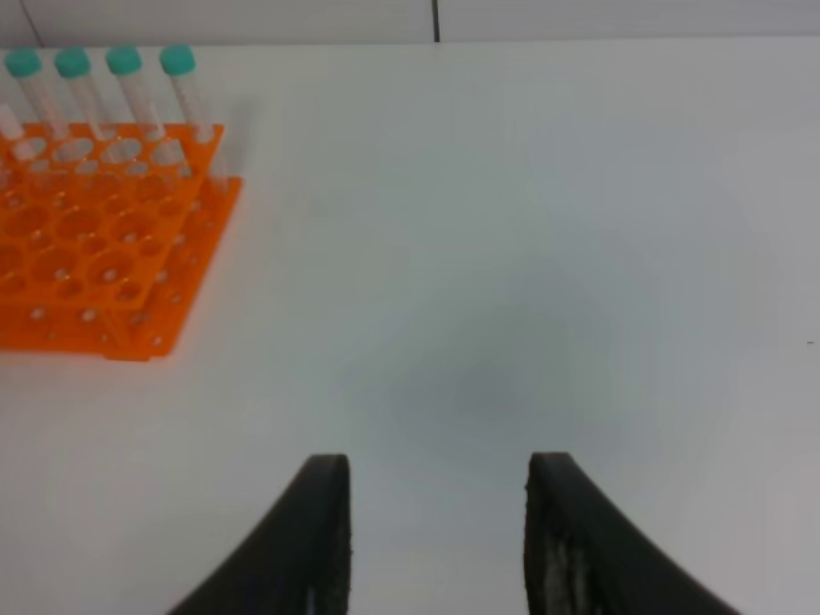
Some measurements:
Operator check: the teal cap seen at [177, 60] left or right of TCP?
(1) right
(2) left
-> (2) left
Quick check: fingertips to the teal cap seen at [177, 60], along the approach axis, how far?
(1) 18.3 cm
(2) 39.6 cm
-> (2) 39.6 cm
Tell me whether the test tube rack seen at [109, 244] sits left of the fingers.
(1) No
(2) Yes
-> (2) Yes
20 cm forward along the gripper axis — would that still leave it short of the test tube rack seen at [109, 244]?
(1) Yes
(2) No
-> (1) Yes
